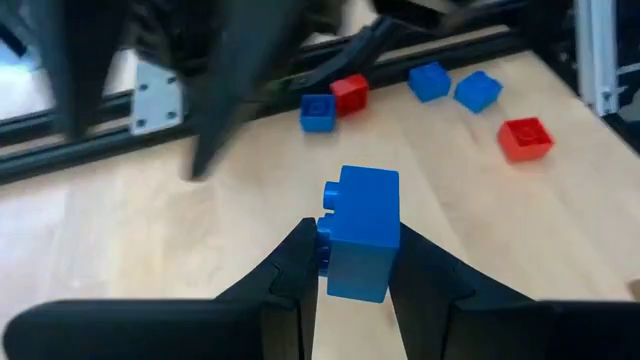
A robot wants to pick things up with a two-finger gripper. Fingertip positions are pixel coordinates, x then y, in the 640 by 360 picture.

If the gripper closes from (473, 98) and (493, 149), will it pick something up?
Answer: No

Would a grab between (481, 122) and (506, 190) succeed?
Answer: No

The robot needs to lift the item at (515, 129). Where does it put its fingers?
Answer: [[499, 119], [527, 175]]

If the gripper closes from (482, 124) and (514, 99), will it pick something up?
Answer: No

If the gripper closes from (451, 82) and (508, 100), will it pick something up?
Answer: Yes

